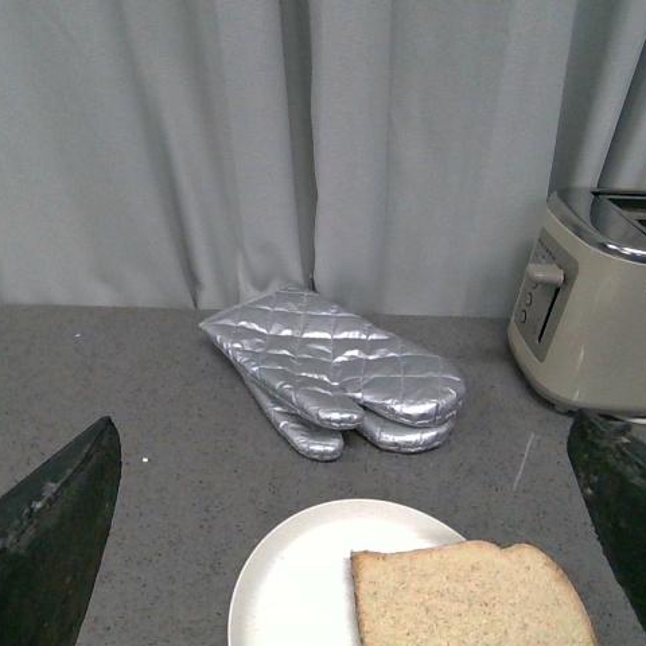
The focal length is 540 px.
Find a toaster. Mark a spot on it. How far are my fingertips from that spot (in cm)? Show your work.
Where the fingertips would meet: at (341, 428), depth ≈ 10.2 cm
Toaster: at (613, 333), depth ≈ 47.0 cm
Forward = object depth - fingertip depth = 47.0 - 10.2 = 36.8 cm
Right of the fingertips ≈ 27.7 cm
Down from the fingertips ≈ -1.6 cm
Straight-line distance = √(forward² + right² + down²) = √(36.8² + 27.7² + (-1.6)²) = 46.1 cm
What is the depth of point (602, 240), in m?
0.449
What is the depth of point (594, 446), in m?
0.090
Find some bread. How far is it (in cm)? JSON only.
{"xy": [474, 592], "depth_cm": 35.3}
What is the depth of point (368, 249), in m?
0.633
